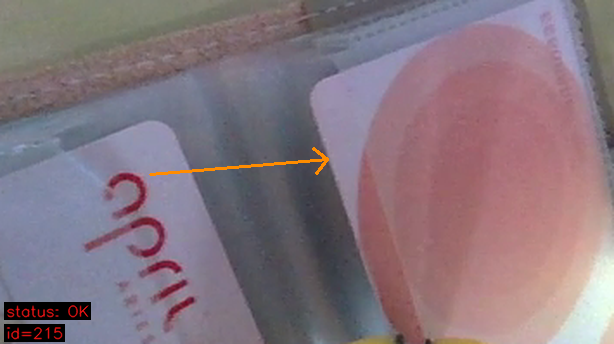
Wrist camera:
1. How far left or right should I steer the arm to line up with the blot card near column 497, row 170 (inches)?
From here, 0.5 inches to the right.
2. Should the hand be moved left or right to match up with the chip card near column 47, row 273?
The chip card near column 47, row 273? left.
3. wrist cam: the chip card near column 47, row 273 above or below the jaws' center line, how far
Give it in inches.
Go 0.9 inches up.
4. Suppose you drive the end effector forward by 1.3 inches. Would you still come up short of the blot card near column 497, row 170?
no
